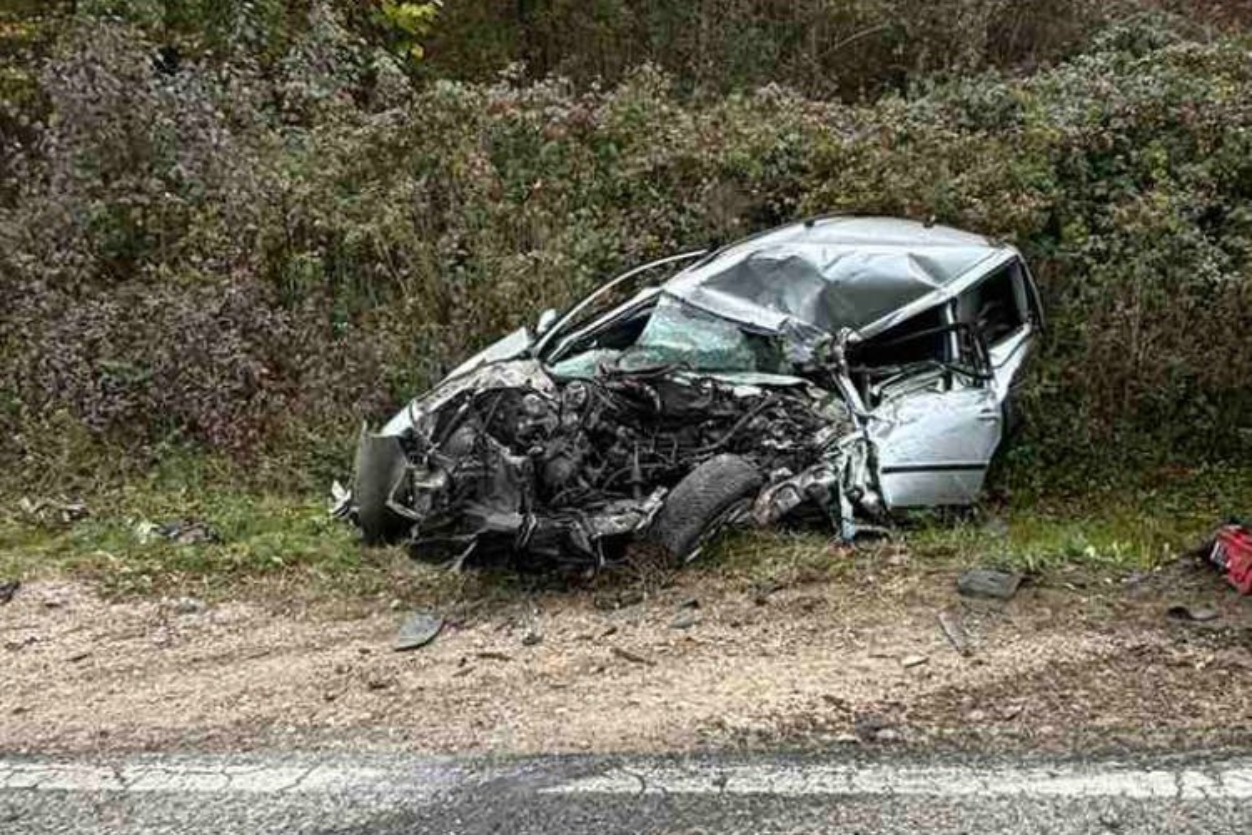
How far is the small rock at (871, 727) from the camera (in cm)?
358.2
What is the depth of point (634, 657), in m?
4.332
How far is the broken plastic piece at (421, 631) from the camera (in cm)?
478.3
